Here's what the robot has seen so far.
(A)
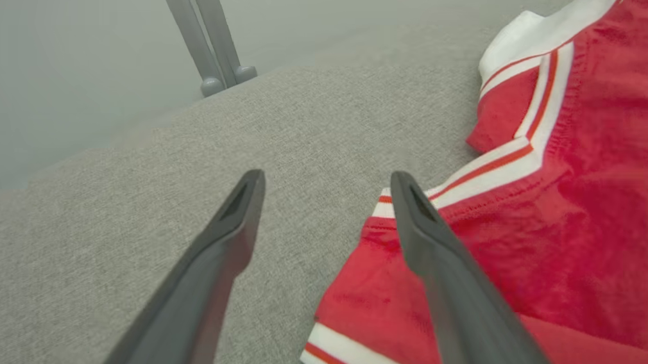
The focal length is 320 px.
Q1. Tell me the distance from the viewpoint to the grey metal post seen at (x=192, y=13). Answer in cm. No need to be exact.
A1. 47cm.

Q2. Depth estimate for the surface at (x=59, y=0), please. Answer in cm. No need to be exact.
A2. 37cm.

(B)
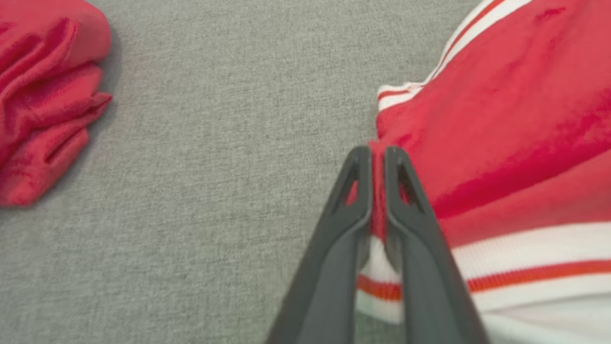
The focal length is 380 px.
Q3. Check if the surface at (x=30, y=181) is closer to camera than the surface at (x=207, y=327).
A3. Nope.

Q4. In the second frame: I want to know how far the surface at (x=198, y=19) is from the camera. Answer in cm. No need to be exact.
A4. 22cm.

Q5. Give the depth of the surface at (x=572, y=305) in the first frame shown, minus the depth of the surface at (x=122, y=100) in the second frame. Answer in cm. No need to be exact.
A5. -7cm.

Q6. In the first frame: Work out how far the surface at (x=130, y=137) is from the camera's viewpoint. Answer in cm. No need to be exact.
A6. 26cm.

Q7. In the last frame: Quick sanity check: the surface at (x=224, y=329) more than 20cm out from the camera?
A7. Nope.

